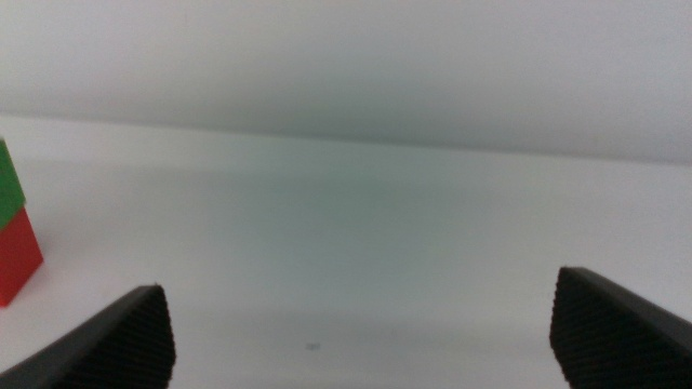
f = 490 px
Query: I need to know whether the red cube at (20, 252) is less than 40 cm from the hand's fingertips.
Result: Yes
